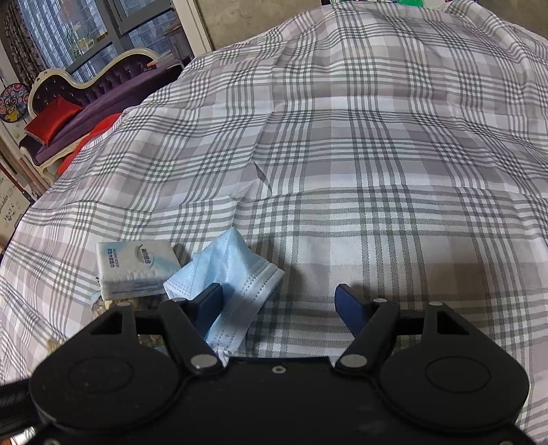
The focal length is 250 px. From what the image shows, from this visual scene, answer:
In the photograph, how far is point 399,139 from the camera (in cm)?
25.7

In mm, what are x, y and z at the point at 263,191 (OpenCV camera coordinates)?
(-16, -31, 242)

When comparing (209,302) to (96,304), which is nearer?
(209,302)

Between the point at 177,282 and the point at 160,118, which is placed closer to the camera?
the point at 177,282

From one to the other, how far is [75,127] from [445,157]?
67.22 inches

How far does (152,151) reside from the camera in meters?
0.339

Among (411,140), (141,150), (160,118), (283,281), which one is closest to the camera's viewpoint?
(283,281)

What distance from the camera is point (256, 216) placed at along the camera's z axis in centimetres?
22.5

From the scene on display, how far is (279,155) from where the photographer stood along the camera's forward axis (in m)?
0.275

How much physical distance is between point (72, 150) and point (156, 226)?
153.8 cm

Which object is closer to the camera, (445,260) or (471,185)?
(445,260)

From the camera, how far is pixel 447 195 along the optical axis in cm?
19.0

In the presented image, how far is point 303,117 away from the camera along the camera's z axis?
12.85 inches

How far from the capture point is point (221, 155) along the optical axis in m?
0.305

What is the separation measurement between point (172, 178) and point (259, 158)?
0.403 feet

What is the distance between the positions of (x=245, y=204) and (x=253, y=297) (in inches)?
4.69

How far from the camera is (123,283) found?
16.9 cm

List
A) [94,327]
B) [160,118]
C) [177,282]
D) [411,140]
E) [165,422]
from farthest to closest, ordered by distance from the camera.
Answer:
1. [160,118]
2. [411,140]
3. [177,282]
4. [94,327]
5. [165,422]

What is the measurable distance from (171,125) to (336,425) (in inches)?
17.06

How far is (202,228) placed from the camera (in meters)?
0.240

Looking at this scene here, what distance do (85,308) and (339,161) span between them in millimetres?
334

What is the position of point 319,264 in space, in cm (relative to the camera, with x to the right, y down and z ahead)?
(2.8, 2.9, 18.3)

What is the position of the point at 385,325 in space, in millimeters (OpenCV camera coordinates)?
(34, 33, 74)
